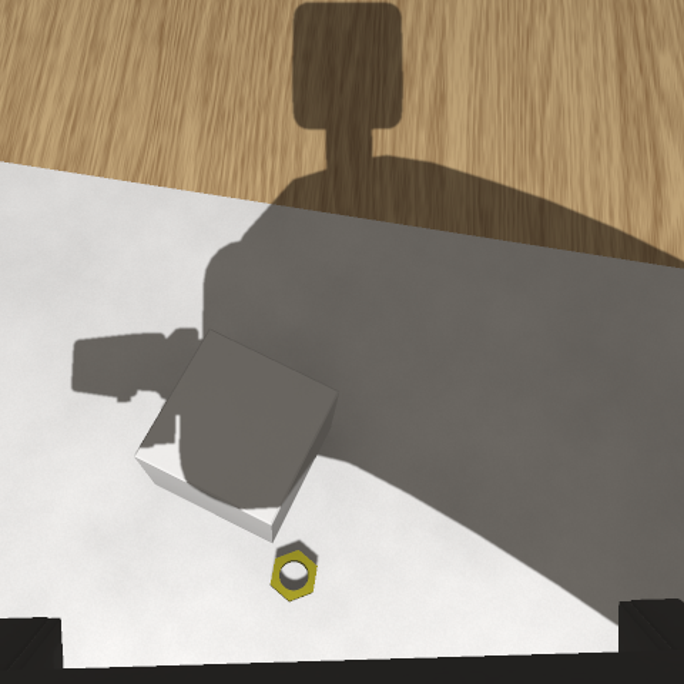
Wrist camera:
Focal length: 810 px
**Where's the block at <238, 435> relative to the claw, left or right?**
left

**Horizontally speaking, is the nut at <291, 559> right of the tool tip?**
no

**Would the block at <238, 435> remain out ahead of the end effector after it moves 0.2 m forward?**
no

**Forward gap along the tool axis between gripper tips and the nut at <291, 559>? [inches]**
about 6.1 in

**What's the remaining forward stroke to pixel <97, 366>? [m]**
about 0.190 m

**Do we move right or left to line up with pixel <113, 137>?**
left

